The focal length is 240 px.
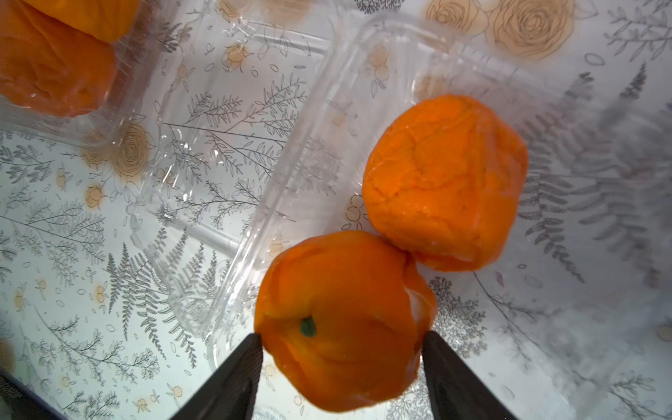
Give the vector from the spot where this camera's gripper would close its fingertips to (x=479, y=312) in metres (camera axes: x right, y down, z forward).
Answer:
(0.080, 0.003, 0.039)

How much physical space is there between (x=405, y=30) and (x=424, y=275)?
0.138 metres

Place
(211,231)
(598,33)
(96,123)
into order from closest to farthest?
1. (598,33)
2. (211,231)
3. (96,123)

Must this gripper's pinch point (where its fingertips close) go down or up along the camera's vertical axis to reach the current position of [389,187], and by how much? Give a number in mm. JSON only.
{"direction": "up", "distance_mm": 60}

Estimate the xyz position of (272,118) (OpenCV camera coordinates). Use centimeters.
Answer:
(-4.6, -6.1, 16.5)

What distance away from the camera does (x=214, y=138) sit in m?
0.178

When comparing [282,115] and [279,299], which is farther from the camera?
[282,115]

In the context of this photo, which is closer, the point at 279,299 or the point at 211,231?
the point at 279,299

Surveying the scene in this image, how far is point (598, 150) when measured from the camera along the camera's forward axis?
12.0 cm

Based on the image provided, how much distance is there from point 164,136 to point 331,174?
144 mm

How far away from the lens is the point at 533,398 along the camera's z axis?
12.8 centimetres

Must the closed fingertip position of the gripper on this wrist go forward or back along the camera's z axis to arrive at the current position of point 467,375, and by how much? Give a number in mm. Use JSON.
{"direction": "back", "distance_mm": 24}

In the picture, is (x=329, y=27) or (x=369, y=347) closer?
(x=369, y=347)

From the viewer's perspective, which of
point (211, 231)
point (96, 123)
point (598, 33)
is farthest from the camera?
point (96, 123)

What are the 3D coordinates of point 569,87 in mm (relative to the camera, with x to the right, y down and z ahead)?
(121, -61, 123)

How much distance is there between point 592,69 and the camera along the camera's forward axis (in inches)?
4.74

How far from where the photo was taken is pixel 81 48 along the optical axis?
0.154 m

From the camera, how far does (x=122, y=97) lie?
20.0cm

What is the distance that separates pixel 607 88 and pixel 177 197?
0.908 feet

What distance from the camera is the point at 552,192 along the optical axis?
0.125 meters

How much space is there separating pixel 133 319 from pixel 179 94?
0.179 meters

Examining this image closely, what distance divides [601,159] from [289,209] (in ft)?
0.574

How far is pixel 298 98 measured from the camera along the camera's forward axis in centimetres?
16.0

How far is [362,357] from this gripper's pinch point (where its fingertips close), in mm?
14

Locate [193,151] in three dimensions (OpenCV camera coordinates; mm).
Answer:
(-113, -44, 183)

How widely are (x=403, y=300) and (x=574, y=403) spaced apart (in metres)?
0.125

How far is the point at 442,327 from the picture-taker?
5.49 inches
